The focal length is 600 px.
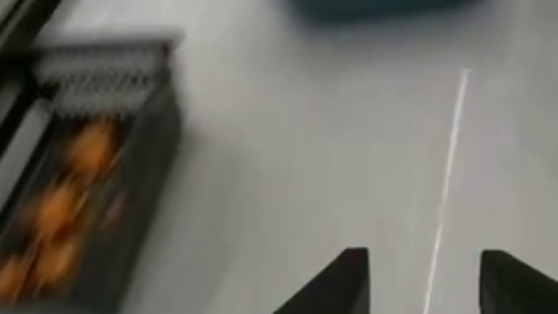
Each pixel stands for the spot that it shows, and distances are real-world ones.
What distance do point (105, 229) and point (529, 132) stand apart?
0.21 meters

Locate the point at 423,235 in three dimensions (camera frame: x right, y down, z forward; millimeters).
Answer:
(68, 37, 276)

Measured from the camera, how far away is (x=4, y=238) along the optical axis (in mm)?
339

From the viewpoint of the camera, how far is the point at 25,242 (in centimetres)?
33.3

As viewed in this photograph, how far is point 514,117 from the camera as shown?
299 millimetres

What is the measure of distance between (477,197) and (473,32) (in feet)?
0.38

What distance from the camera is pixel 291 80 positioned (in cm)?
36.0

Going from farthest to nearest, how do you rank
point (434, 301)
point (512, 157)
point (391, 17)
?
point (391, 17) > point (512, 157) > point (434, 301)

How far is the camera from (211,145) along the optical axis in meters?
0.35

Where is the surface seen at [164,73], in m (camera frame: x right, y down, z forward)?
(-0.056, -0.042, 0.318)

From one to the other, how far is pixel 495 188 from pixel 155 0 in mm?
281

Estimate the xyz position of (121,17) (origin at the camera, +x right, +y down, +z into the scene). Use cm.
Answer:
(-10.7, -9.7, 44.4)

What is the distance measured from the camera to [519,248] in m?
0.26

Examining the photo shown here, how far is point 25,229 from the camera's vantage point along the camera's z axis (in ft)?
1.11

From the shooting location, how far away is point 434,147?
0.992 feet

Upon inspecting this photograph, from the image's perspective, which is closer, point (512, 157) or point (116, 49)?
point (512, 157)

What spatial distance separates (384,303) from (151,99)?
150 millimetres

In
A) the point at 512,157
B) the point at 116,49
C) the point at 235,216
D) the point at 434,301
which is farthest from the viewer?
the point at 116,49

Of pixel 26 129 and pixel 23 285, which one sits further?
pixel 26 129

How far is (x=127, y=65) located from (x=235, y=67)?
6.6 cm

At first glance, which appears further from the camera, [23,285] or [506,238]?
[23,285]

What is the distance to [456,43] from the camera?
0.34 m

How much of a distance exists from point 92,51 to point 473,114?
0.21 metres
